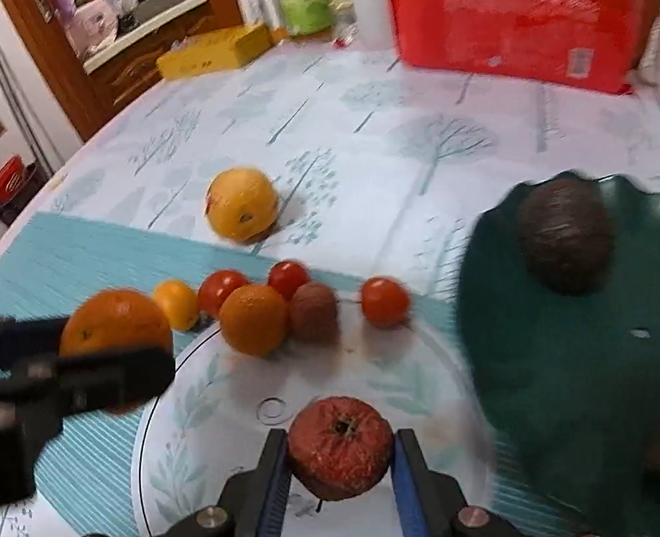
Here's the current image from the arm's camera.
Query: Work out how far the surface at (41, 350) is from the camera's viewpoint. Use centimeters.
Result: roughly 11.8 centimeters
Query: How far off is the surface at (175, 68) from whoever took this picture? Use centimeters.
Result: roughly 58.9 centimeters
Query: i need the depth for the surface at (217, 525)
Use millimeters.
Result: roughly 67 millimeters
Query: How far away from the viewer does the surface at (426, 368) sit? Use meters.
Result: roughly 0.200 meters
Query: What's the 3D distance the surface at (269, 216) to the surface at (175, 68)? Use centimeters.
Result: roughly 49.3 centimeters
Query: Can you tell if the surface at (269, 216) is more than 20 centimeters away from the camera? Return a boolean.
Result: true
